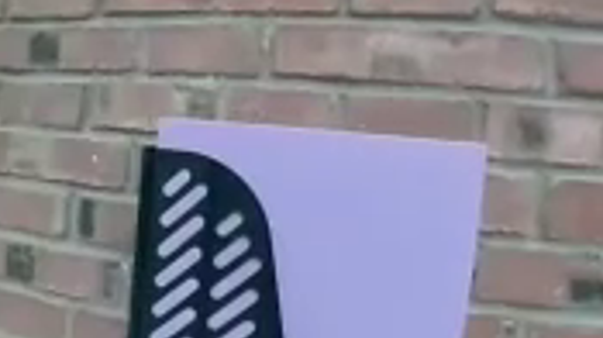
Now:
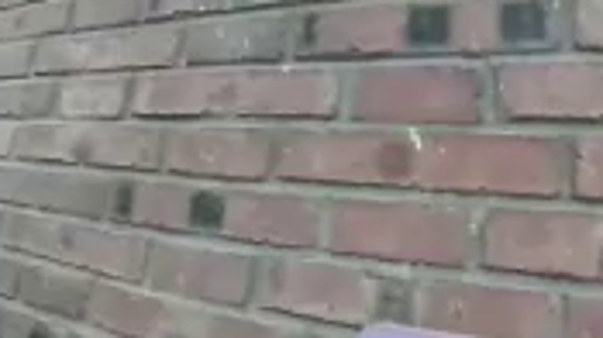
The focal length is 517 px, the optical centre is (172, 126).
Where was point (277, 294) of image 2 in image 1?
[105, 114]
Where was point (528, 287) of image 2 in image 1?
[311, 89]
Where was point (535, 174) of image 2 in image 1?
out of view
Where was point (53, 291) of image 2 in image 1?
out of view
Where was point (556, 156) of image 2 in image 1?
out of view
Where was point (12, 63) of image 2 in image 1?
out of view
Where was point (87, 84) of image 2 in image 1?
out of view
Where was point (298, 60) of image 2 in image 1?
out of view
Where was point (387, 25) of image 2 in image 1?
out of view
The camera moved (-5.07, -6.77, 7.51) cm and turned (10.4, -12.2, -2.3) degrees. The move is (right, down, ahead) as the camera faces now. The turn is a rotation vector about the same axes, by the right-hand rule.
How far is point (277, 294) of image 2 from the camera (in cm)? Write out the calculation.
In image 1: (105, 114)
Lens distortion: too large to triangulate
Estimated depth ≈ 44.2 cm
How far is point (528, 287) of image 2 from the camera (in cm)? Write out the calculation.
In image 1: (311, 89)
Lens distortion: too large to triangulate
Estimated depth ≈ 33.5 cm
